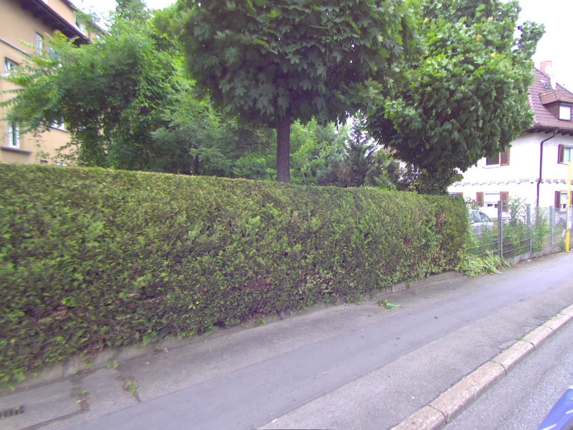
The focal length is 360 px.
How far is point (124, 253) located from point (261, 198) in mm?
1479

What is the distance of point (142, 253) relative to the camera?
307cm

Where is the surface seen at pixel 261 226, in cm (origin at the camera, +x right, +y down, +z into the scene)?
(-26, 12, 384)

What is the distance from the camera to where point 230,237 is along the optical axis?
11.8 feet

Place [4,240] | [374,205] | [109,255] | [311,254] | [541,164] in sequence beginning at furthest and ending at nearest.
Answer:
[541,164] > [374,205] > [311,254] > [109,255] > [4,240]

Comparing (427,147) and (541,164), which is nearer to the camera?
(427,147)

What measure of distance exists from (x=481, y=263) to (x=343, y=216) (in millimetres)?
5110

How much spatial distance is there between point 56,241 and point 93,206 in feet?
1.17

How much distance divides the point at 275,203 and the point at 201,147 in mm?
5852

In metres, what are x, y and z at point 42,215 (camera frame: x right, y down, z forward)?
(-1.78, 0.00, 2.64)

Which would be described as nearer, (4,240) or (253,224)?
(4,240)

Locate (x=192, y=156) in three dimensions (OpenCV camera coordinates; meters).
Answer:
(-2.59, -1.56, 9.86)

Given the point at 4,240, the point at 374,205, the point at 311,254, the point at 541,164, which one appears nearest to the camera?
the point at 4,240

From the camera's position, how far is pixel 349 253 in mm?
4863

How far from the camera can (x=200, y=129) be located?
8.21 metres

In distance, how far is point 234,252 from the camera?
3.63 metres

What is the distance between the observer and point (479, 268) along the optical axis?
7.77 meters

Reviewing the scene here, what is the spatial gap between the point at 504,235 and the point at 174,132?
8789mm

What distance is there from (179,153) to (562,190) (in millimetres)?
24364

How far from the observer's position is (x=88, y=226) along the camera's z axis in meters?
2.81

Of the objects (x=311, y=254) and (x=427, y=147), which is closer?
(x=311, y=254)

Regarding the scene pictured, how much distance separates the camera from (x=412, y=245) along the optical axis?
5918mm

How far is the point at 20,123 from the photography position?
8.40 meters
